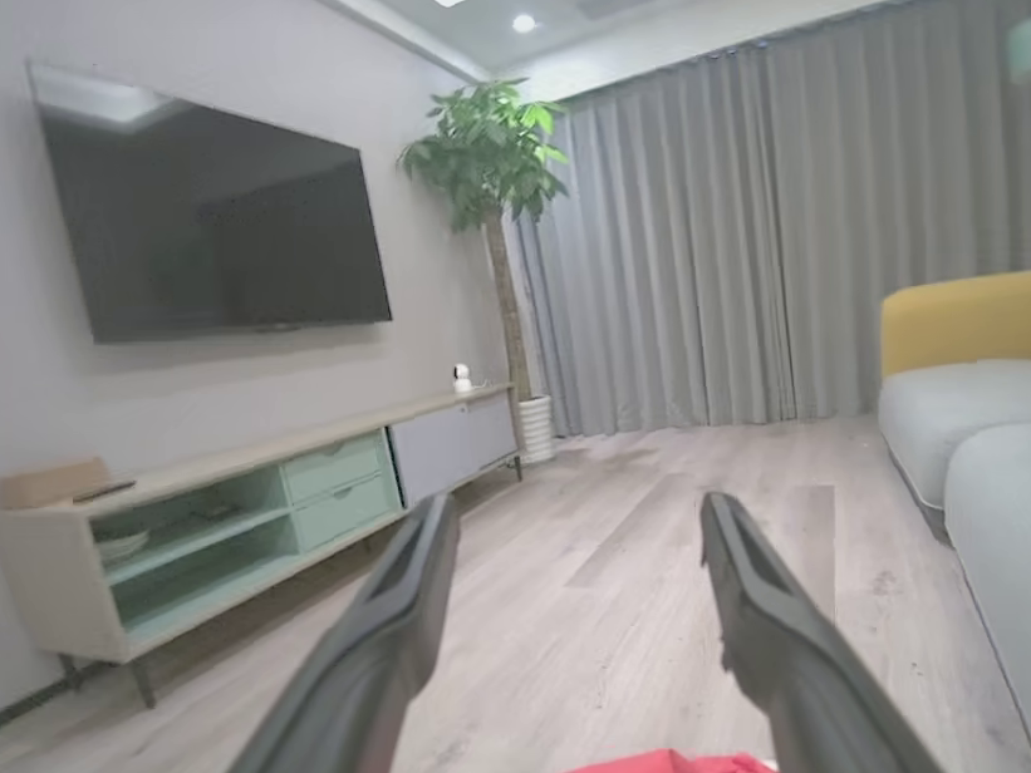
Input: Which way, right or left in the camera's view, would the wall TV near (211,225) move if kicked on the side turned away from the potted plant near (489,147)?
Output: Right.
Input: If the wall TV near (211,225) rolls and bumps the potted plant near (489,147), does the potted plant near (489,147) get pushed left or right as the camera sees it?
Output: Right.
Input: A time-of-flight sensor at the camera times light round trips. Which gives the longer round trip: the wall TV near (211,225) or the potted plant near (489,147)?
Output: The potted plant.
